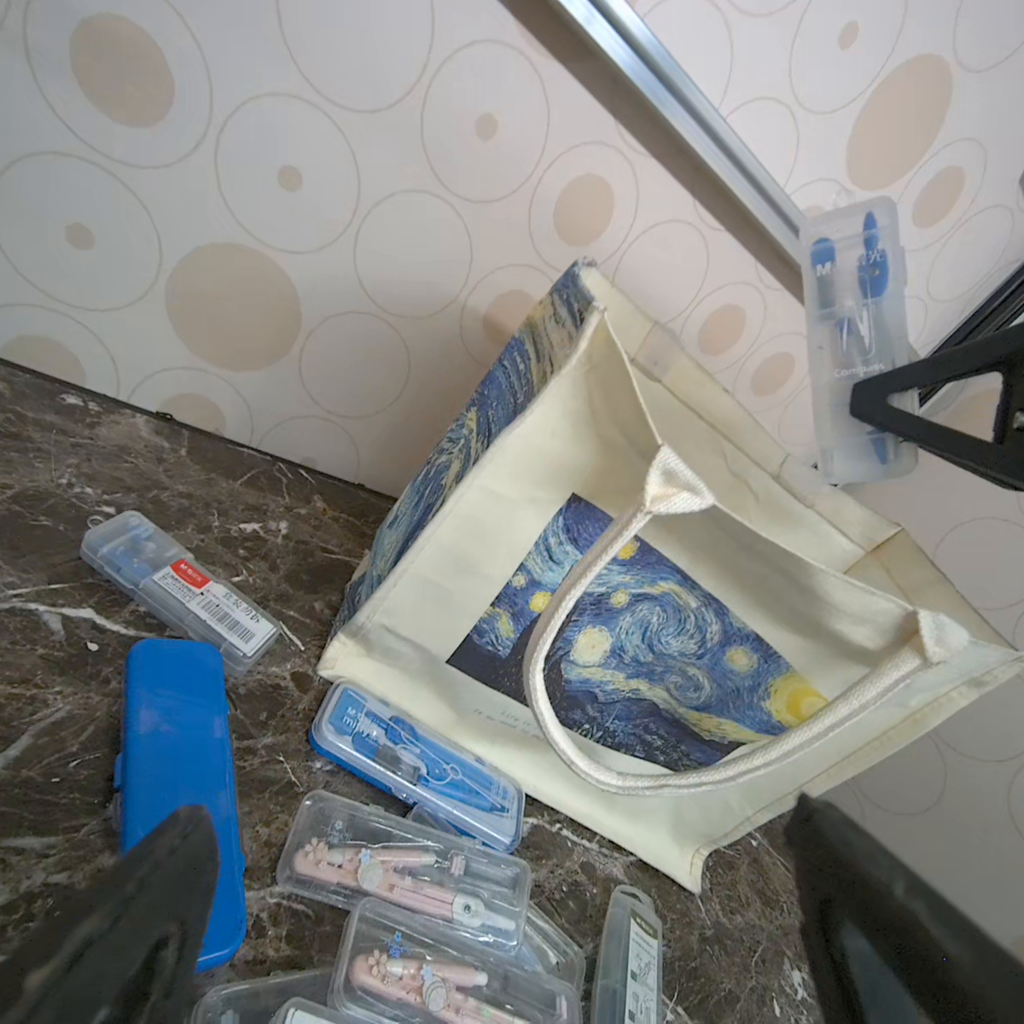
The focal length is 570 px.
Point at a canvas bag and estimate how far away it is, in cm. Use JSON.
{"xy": [485, 566], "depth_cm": 34.9}
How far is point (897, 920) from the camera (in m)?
0.070
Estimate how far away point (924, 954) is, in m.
0.066
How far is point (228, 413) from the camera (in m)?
0.537
